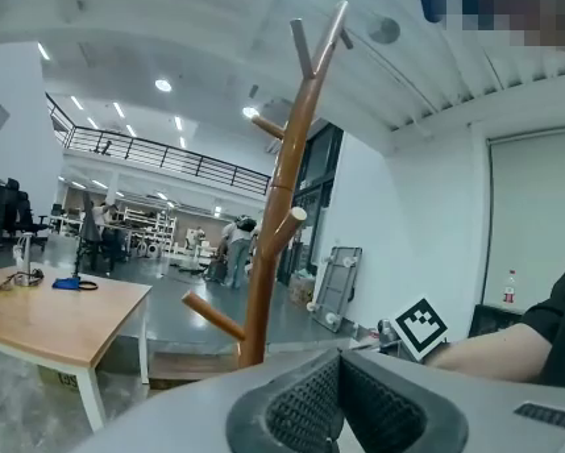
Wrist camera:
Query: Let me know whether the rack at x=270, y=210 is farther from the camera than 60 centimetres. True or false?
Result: false
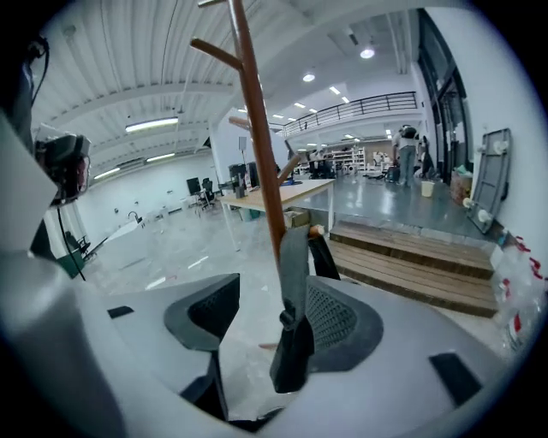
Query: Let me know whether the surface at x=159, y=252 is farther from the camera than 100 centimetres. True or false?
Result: true
